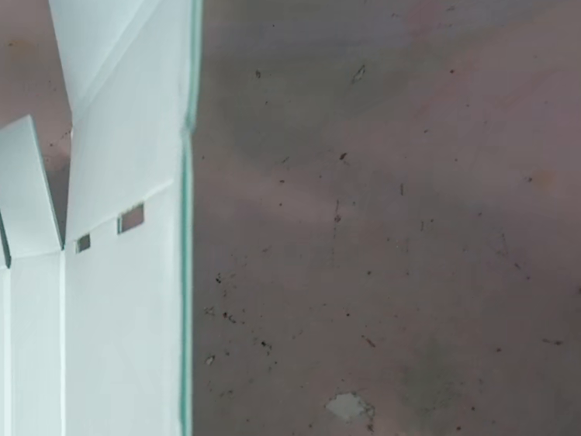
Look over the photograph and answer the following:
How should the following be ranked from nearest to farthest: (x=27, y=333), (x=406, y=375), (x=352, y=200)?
(x=27, y=333), (x=406, y=375), (x=352, y=200)

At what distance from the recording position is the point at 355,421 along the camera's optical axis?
0.205 meters

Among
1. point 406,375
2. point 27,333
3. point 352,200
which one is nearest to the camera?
point 27,333

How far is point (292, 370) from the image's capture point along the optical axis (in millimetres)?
218

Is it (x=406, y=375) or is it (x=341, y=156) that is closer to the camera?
(x=406, y=375)

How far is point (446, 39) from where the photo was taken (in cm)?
25.8

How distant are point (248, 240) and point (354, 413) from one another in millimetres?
85

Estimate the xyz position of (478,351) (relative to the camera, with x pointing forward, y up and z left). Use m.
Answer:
(0.207, -0.048, -0.066)

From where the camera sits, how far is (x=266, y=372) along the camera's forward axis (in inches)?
8.64

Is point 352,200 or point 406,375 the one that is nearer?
point 406,375

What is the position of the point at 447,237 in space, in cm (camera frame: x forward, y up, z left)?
(22.5, -1.0, -5.8)

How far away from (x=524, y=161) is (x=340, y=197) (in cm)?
6.6

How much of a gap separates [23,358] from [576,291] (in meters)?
0.203

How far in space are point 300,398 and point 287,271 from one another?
5.2 cm

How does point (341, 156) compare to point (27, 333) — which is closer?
point (27, 333)

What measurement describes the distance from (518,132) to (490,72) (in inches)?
1.07

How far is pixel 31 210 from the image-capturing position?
0.191 meters

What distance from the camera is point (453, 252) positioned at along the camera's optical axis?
0.732 ft

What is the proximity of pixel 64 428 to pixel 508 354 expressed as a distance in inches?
6.28

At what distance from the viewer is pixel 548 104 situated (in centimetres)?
23.7

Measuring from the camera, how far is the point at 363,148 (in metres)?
0.248

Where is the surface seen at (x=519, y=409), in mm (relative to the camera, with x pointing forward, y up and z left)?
(197, -64, -78)

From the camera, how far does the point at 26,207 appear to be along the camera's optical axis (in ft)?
0.632
